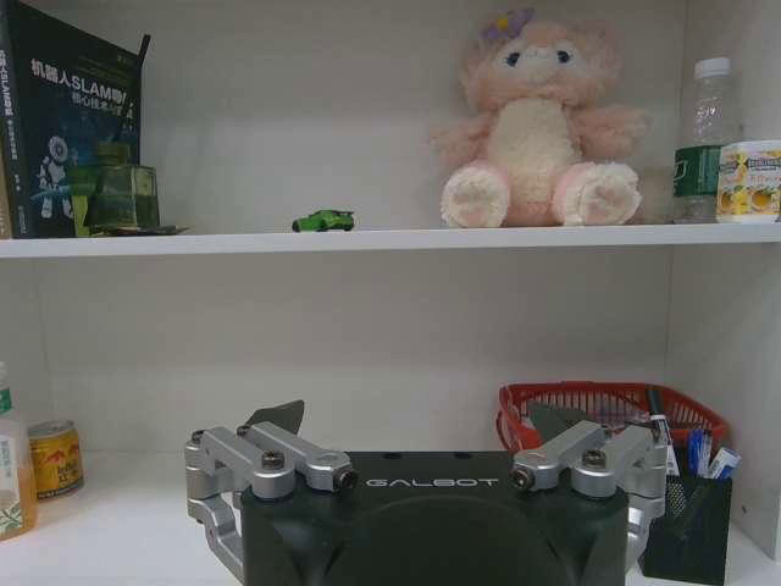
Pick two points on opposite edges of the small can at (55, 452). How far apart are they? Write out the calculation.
Physical size ~ 9.9 cm
Edge pixels: (51, 421), (61, 495)
Apparent size = sqrt((61 - 51)**2 + (495 - 421)**2) = 75 px
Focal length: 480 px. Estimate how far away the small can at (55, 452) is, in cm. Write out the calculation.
Depth = focal length * physical size / apparent size = 480 * 9.9 / 75 = 63.4 cm
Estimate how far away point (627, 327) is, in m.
0.698
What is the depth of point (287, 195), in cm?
70.1
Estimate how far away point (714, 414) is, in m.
0.575
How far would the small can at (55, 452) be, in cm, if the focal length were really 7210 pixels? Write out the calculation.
Depth = focal length * physical size / apparent size = 7210 * 9.9 / 75 = 951.7 cm
